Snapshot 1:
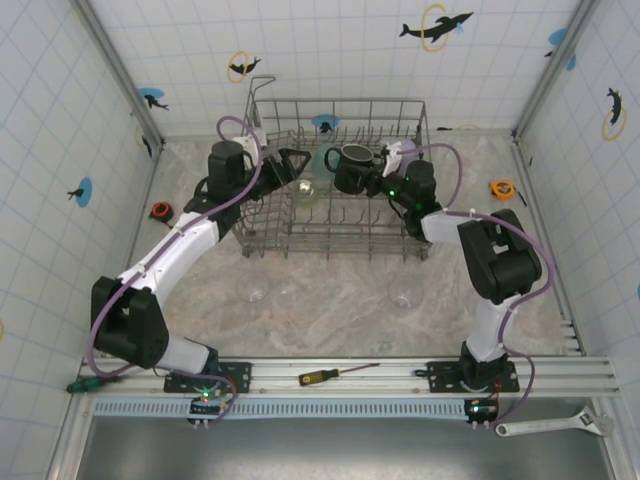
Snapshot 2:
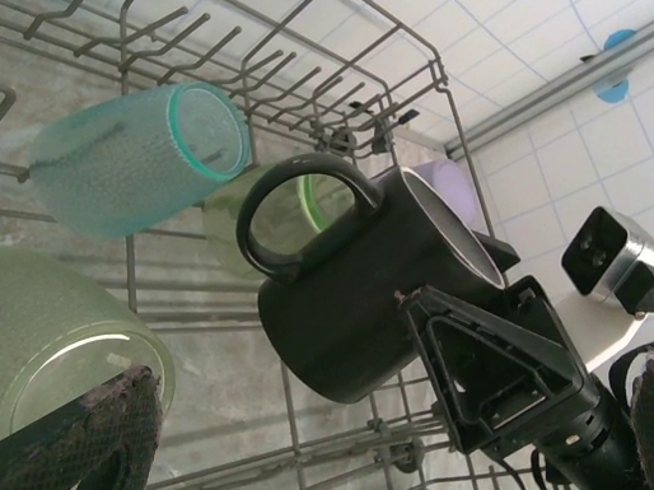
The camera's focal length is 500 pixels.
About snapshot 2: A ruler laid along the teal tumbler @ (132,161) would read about 119 mm.
